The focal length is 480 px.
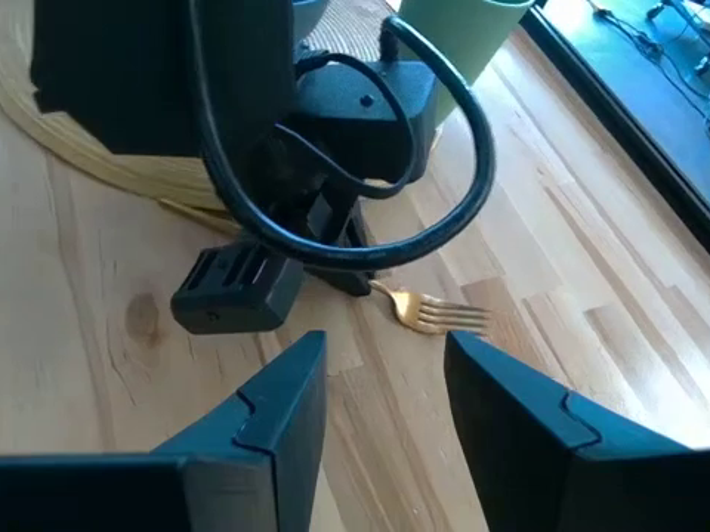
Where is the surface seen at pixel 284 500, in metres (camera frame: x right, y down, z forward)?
(-0.010, 0.032, 0.065)

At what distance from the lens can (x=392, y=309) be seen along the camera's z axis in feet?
0.980

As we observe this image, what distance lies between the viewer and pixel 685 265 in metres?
0.418

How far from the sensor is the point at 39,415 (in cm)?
21.0

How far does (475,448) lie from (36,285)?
0.239m

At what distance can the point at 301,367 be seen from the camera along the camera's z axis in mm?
83

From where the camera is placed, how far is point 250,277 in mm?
180

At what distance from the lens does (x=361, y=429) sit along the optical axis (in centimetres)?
25.3

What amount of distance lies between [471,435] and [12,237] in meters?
0.262

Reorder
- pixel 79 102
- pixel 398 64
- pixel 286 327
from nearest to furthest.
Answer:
pixel 79 102 < pixel 398 64 < pixel 286 327

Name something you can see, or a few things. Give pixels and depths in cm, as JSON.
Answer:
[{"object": "fork", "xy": [435, 314], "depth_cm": 30.7}]

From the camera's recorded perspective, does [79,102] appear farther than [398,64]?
No

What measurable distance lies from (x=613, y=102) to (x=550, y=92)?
65 mm

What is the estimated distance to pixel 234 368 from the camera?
0.817 ft

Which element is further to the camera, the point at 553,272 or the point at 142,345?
the point at 553,272

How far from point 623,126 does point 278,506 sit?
21.55 inches

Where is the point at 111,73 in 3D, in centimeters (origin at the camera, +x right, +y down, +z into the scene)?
(-5.8, -4.6, 11.3)

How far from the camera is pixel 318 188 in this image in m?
0.221
